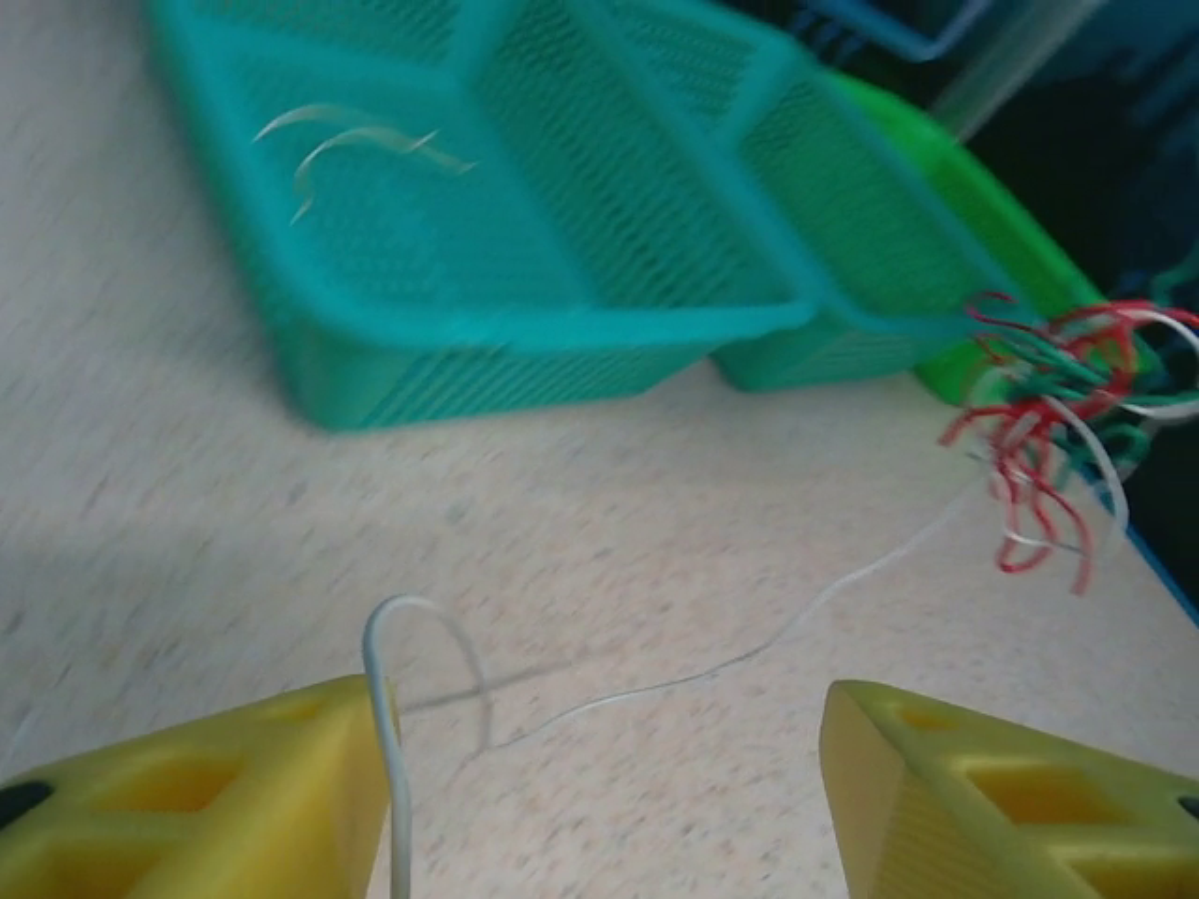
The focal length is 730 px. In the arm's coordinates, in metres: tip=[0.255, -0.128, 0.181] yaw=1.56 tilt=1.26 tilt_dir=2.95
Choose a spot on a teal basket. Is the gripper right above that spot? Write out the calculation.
Teal basket: pixel (589, 248)
Where the gripper would land: below the image
Offset right in the image ~ 0.063 m
Offset up in the image ~ 0.353 m
Image right, in the arm's axes = (cos(yaw), sin(yaw)) = (cos(1.56), sin(1.56)) = (0.011, 1.000)
Image up, in the arm's axes = (-sin(yaw), cos(yaw)) = (-1.000, 0.011)
Move = offset right * image right + offset up * image up = 0.063 * (0.011, 1.000) + 0.353 * (-1.000, 0.011) = (-0.352, 0.067) m
Target = tip + move = (0.255, -0.128) + (-0.352, 0.067) = (-0.097, -0.061) m
Distance to move = sqrt((-0.352)**2 + 0.067**2) = 0.358 m
Lined up (within 0.02 m)? 0.358 >= 0.02, so no
